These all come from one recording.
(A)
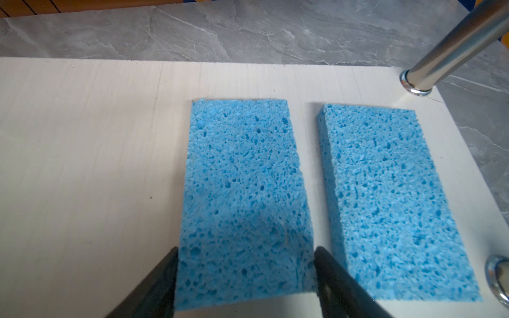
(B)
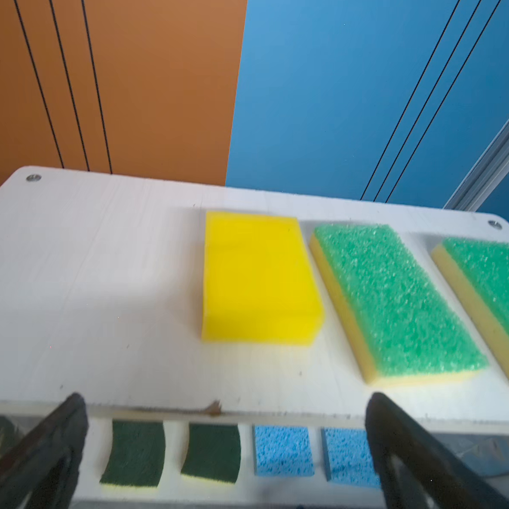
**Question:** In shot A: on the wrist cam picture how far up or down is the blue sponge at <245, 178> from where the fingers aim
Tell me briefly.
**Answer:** 0.9in up relative to the gripper axis.

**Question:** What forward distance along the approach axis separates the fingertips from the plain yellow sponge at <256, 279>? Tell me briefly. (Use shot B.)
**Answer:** 3.4in or so.

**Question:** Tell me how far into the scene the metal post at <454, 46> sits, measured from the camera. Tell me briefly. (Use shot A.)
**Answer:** Somewhere near 5.5in.

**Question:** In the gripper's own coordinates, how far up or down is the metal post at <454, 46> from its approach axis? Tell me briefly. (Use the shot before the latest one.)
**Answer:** Around 3.8in up, I think.

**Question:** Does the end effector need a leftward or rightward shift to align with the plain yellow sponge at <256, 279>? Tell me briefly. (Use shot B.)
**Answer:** The plain yellow sponge at <256, 279>? right.

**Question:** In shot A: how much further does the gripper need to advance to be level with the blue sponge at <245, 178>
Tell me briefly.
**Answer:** Approx. 1.4in.

